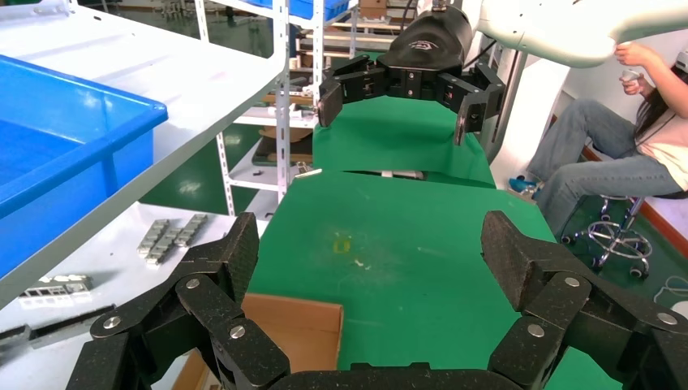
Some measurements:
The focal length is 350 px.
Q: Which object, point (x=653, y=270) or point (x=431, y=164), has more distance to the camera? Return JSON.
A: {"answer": "point (x=653, y=270)"}
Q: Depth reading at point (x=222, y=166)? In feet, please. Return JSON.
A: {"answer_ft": 5.6}
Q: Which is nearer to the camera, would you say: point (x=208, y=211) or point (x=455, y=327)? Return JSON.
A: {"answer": "point (x=455, y=327)"}
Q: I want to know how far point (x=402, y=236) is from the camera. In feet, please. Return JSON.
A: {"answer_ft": 2.4}
